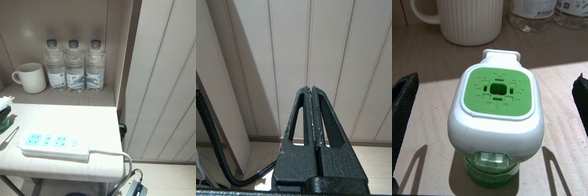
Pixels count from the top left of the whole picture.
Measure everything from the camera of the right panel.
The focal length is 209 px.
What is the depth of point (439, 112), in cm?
20.7
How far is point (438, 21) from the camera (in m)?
0.29
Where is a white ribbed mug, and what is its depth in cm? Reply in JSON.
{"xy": [469, 6], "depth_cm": 25.2}
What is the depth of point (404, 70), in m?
0.26
